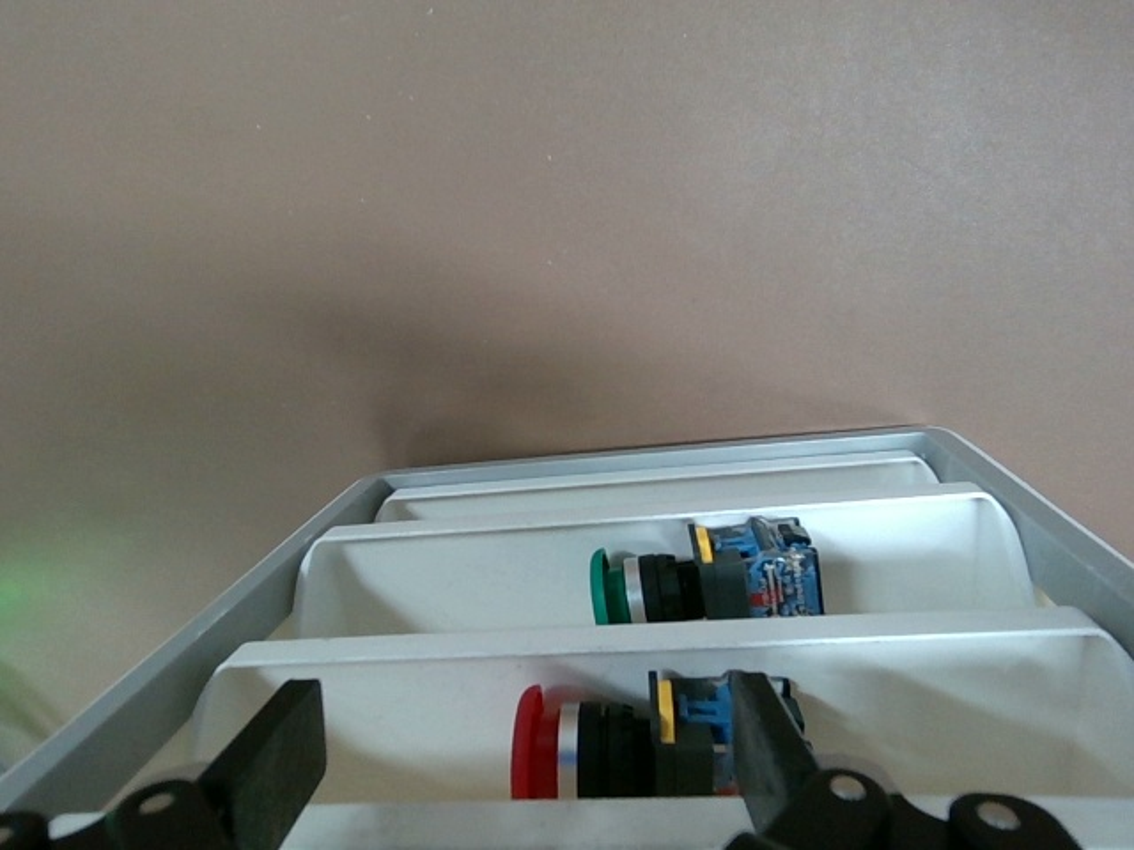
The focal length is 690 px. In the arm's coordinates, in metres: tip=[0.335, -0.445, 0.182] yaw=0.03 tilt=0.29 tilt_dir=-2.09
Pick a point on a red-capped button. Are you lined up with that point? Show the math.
Red-capped button: pixel (612, 742)
Where the gripper would land: (529, 692)
Error right in the image ~ 0.019 m
Error up in the image ~ -0.020 m
Image right, in the arm's axes = (cos(yaw), sin(yaw)) = (cos(0.03), sin(0.03)) = (1.000, 0.030)
Image up, in the arm's axes = (-sin(yaw), cos(yaw)) = (-0.030, 1.000)
Move = error right * image right + error up * image up = 0.019 * (1.000, 0.030) + (-0.020) * (-0.030, 1.000) = (0.020, -0.019) m
New position = tip + move = (0.335, -0.445) + (0.020, -0.019) = (0.355, -0.464) m
Distance to move = sqrt(0.020**2 + (-0.019)**2) = 0.028 m
Lined up (within 0.02 m)? 0.028 >= 0.02, so no
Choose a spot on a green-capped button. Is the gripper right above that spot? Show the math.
Green-capped button: pixel (702, 585)
Where the gripper would land: (529, 692)
Error right in the image ~ 0.043 m
Error up in the image ~ -0.008 m, ignoring height (the point only appears above the landing spot because of the viewpoint)
Image right, in the arm's axes = (cos(yaw), sin(yaw)) = (cos(0.03), sin(0.03)) = (1.000, 0.030)
Image up, in the arm's axes = (-sin(yaw), cos(yaw)) = (-0.030, 1.000)
Move = error right * image right + error up * image up = 0.043 * (1.000, 0.030) + (-0.008) * (-0.030, 1.000) = (0.043, -0.007) m
New position = tip + move = (0.335, -0.445) + (0.043, -0.007) = (0.378, -0.452) m
Distance to move = sqrt(0.043**2 + (-0.007)**2) = 0.044 m
Lined up (within 0.02 m)? 0.044 >= 0.02, so no
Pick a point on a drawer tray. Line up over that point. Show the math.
Drawer tray: pixel (410, 709)
Where the gripper would land: (529, 692)
Error right in the image ~ -0.043 m
Error up in the image ~ -0.032 m
Image right, in the arm's axes = (cos(yaw), sin(yaw)) = (cos(0.03), sin(0.03)) = (1.000, 0.030)
Image up, in the arm's axes = (-sin(yaw), cos(yaw)) = (-0.030, 1.000)
Move = error right * image right + error up * image up = -0.043 * (1.000, 0.030) + (-0.032) * (-0.030, 1.000) = (-0.042, -0.033) m
New position = tip + move = (0.335, -0.445) + (-0.042, -0.033) = (0.293, -0.478) m
Distance to move = sqrt((-0.042)**2 + (-0.033)**2) = 0.053 m
Lined up before the move (within 0.02 m)? 0.053 >= 0.02, so no
